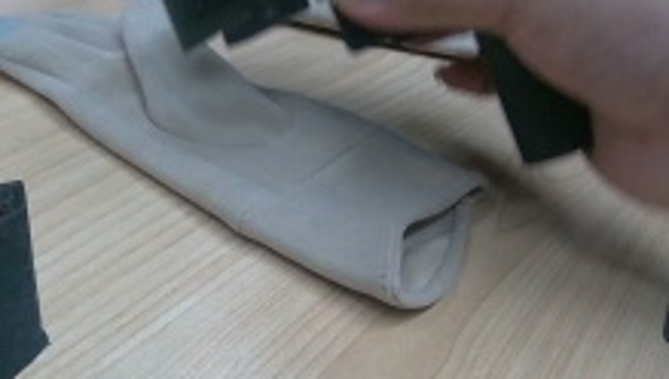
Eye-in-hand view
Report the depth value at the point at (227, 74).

26.3 centimeters

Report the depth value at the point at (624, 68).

17.5 centimeters

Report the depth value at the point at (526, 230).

23.7 centimeters

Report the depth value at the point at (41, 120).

25.9 centimeters

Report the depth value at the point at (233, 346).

17.3 centimeters

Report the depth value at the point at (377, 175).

25.1 centimeters

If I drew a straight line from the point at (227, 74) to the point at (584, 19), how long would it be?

13.9 centimeters

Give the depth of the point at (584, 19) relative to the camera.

17.4 centimeters

